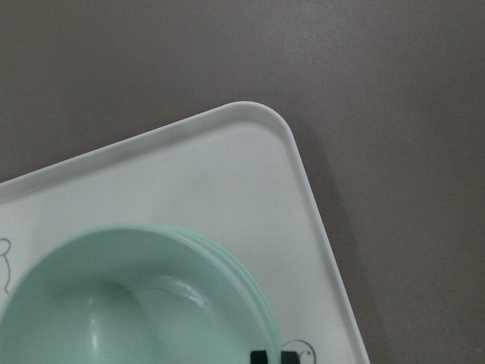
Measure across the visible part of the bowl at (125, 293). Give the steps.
Real size: about 14.0 cm
Edges: (10, 294), (262, 294)
Size in the image = 262 - 10 = 252 px
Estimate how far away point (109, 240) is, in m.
0.197
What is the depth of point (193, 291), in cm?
21.5
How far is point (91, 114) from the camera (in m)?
0.259
